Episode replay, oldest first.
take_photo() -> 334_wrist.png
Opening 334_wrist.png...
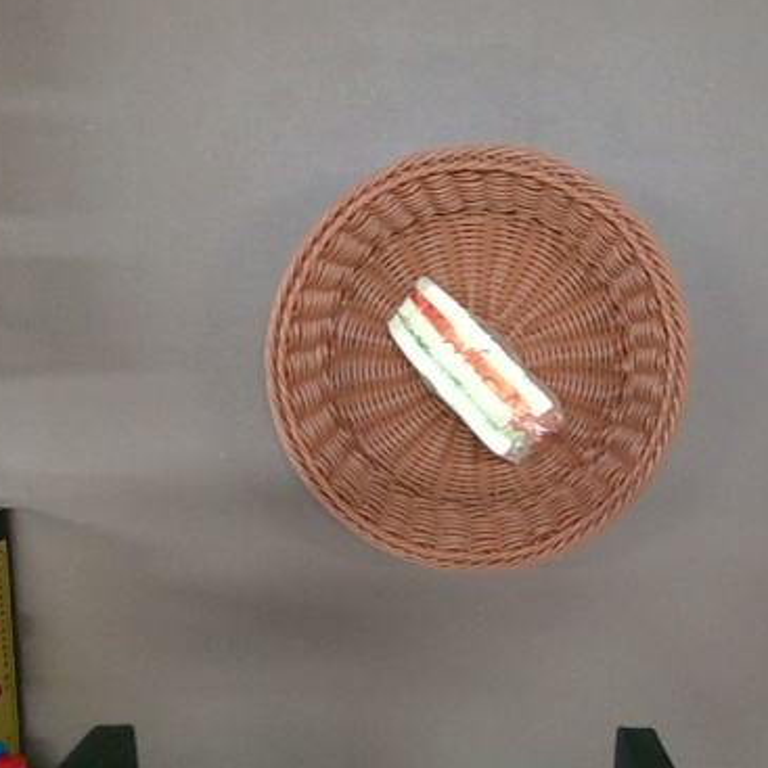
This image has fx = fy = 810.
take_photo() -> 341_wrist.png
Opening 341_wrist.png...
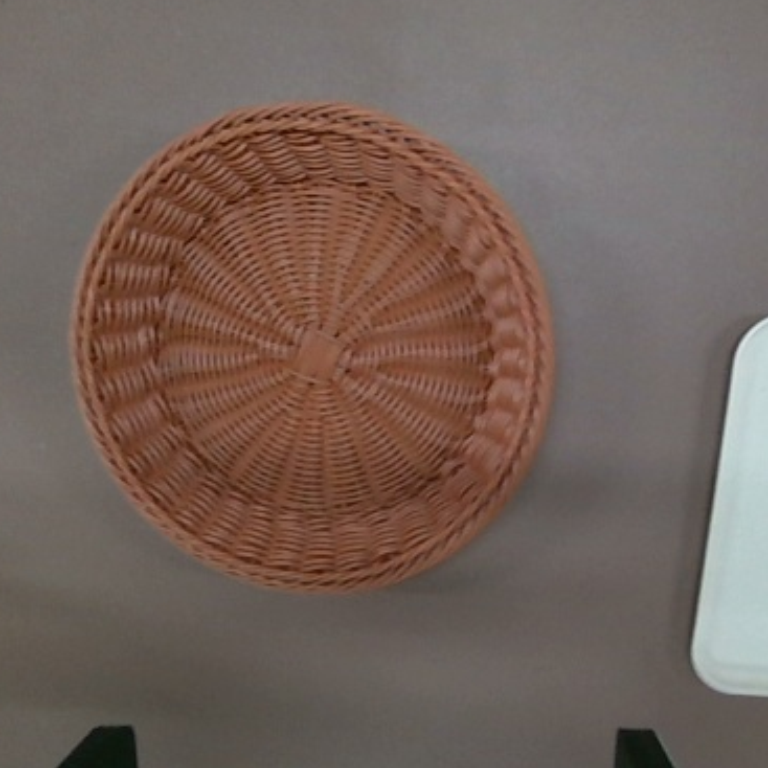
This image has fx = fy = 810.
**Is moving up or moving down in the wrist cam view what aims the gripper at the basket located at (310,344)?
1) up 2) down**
1

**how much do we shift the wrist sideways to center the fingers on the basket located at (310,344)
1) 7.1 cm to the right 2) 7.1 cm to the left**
2

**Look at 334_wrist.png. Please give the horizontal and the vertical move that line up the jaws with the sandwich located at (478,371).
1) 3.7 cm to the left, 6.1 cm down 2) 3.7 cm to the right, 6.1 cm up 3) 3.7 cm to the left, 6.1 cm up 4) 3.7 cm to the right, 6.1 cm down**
2

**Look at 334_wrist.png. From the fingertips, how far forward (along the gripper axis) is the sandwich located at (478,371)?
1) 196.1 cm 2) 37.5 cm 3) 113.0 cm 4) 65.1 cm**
2

